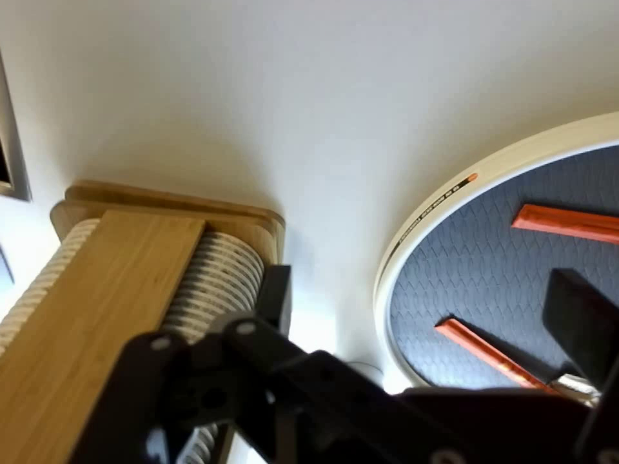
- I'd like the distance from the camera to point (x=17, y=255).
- Approximately 56.8 cm.
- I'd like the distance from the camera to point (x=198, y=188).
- Approximately 46.4 cm.
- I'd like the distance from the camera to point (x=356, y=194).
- Approximately 43.9 cm.
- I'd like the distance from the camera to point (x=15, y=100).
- Approximately 42.5 cm.
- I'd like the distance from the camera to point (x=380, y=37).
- Approximately 34.5 cm.
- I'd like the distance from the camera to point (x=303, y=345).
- Approximately 61.4 cm.
